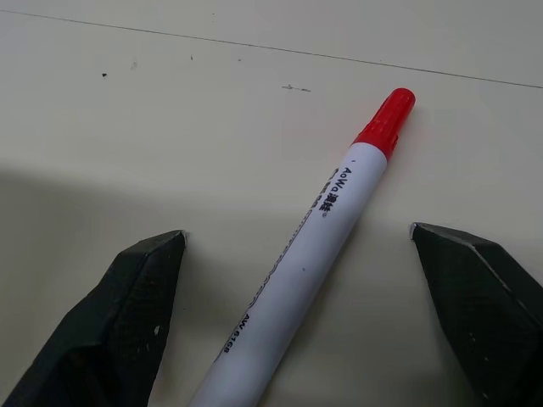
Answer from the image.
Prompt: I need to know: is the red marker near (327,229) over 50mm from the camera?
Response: Yes

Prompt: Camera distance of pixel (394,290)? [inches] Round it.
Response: Approximately 4in

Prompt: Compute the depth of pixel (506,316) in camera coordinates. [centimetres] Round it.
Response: Approximately 6cm

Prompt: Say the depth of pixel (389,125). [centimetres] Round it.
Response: Approximately 11cm

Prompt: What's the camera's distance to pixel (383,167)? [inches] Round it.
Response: Approximately 4in

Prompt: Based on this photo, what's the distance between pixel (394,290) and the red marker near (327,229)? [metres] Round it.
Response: Approximately 0.03m

